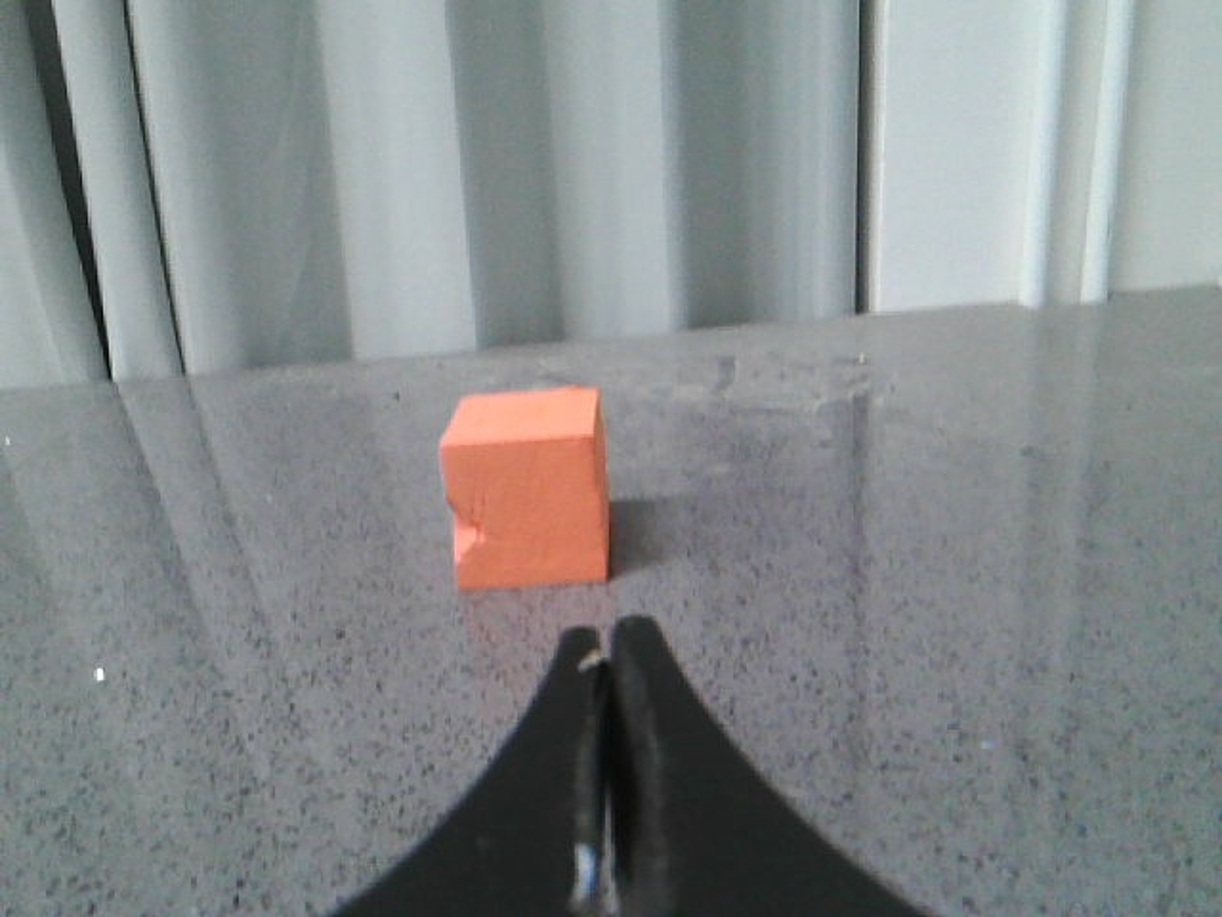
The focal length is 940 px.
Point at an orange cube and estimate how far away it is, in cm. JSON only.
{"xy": [524, 453], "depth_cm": 35.2}
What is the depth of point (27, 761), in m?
0.293
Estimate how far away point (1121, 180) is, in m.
0.705
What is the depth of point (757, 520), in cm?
41.4
